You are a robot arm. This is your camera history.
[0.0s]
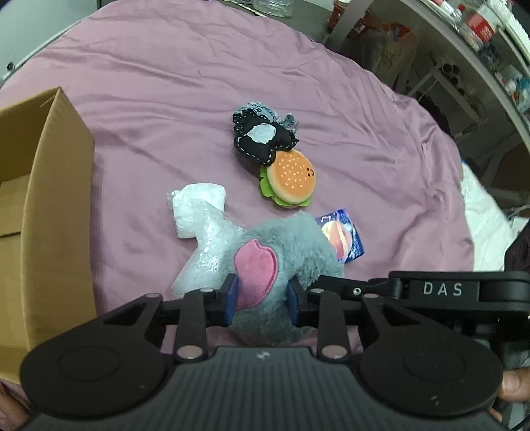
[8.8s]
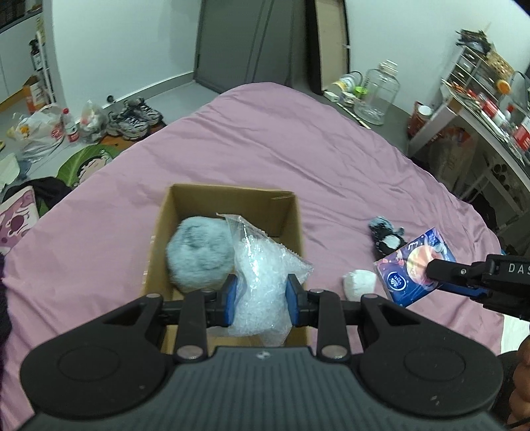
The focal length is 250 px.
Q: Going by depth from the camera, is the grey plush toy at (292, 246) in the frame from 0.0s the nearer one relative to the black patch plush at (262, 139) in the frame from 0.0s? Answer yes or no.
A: yes
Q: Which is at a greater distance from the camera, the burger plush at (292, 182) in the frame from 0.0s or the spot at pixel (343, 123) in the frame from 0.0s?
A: the spot at pixel (343, 123) in the frame from 0.0s
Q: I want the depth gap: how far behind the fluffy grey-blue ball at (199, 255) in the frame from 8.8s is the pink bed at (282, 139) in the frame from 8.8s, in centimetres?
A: 24.1 cm
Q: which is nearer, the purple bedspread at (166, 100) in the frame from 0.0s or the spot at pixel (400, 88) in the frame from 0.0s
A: the purple bedspread at (166, 100) in the frame from 0.0s
